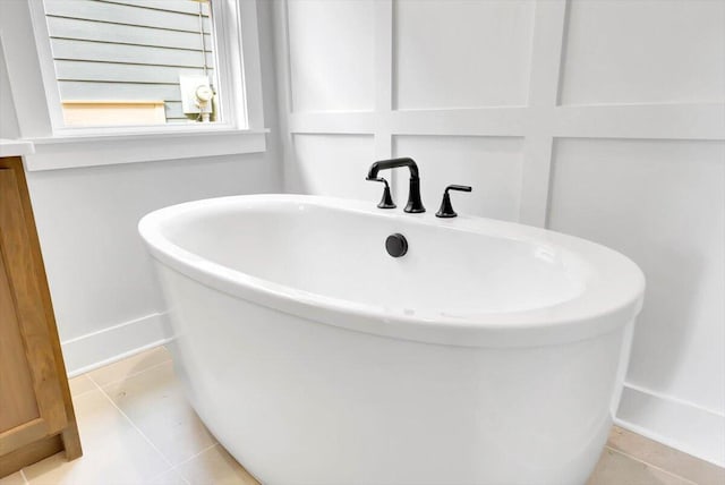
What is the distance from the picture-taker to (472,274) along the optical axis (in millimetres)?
1456

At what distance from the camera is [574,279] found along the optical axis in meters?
1.04

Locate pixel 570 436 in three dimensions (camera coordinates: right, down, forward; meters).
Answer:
(0.38, 0.36, 0.85)

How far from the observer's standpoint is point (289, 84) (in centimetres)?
237

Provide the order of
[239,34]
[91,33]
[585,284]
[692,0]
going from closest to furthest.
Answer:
[585,284] < [692,0] < [91,33] < [239,34]

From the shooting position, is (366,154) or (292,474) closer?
(292,474)

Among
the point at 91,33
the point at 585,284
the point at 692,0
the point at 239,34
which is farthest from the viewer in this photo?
the point at 239,34

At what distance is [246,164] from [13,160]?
1248mm

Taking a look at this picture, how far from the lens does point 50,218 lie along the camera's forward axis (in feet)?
5.61

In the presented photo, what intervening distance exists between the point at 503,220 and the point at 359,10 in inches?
42.4

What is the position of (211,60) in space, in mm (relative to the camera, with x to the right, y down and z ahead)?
(-737, -886, 2264)

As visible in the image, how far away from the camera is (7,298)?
119 centimetres

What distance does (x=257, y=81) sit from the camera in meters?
2.31

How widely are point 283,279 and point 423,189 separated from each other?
0.70 meters

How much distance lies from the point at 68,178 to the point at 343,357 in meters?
1.44

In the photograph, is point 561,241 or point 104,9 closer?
point 561,241

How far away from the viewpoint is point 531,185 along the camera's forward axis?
5.13 feet

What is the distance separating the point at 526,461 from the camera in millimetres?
834

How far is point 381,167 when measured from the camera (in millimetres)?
1534

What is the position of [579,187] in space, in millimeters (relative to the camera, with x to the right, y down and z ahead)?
(693, -176, 1484)

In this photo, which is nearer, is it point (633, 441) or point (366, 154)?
point (633, 441)

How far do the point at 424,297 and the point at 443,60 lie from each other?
878mm

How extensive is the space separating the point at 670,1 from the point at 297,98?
5.28 feet
